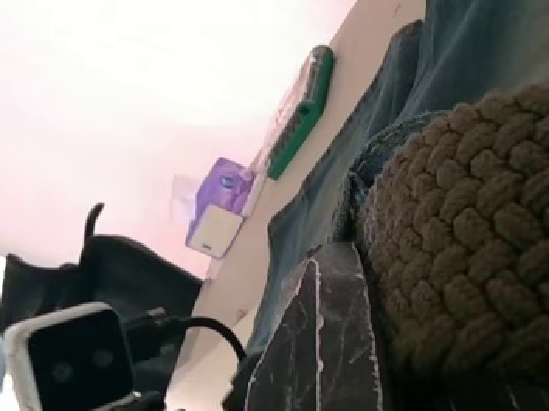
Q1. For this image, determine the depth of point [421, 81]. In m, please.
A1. 0.389 m, roughly.

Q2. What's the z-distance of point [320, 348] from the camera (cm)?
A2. Roughly 6.5 cm from the viewpoint.

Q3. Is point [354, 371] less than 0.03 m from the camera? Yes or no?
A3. no

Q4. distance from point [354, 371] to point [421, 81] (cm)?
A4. approx 35.3 cm

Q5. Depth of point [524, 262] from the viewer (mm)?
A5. The depth is 58 mm.

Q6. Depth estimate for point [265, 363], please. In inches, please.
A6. Roughly 2.7 in.

